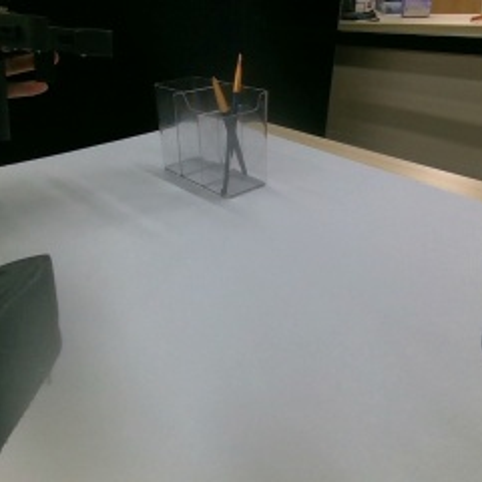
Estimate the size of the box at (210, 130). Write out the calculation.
Real size ≈ 12.2 cm
Edge pixels: (210, 81), (210, 191)
Size in pixels = 191 − 81 = 110 px
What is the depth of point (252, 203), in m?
0.437
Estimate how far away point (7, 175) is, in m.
0.542
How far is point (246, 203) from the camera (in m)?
0.438
